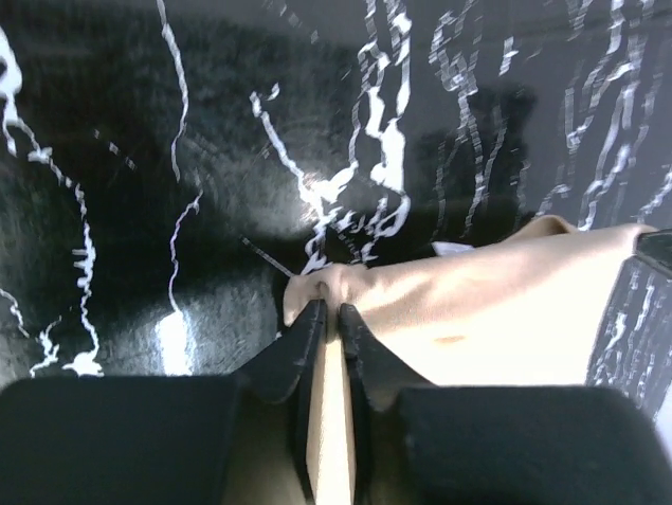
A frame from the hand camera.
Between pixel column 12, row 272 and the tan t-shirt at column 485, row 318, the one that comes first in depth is pixel column 12, row 272.
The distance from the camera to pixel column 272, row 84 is 142 mm.
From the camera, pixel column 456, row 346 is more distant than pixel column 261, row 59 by 46 mm.
